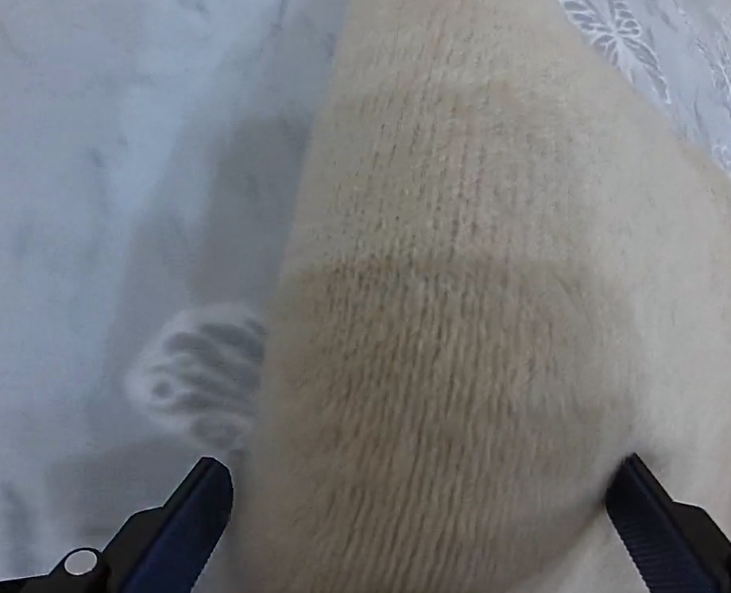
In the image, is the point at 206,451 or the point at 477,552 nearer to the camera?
the point at 477,552

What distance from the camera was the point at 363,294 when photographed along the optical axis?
3.43 inches

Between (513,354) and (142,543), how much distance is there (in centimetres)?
7.6

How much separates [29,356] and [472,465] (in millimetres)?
102

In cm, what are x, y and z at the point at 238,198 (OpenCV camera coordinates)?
(-3.4, -2.6, 12.5)

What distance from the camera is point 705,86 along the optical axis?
330 mm

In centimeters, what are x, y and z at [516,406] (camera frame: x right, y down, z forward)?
(2.7, 2.0, 8.4)

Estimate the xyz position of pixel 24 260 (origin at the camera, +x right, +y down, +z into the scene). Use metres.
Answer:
(-0.084, -0.010, 0.098)

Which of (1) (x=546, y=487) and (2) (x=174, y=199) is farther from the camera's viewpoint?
(2) (x=174, y=199)

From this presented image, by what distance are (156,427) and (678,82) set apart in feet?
1.305

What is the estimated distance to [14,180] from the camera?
0.098 m

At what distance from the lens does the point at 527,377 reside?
3.34 inches

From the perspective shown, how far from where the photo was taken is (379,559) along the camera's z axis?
3.01 inches

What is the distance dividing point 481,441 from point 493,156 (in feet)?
0.181

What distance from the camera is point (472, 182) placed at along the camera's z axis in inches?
3.56

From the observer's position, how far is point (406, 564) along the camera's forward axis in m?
0.076

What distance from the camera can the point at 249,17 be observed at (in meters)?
0.132

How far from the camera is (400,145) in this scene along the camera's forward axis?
0.094 m

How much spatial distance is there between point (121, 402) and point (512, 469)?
89 mm

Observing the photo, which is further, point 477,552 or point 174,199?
point 174,199
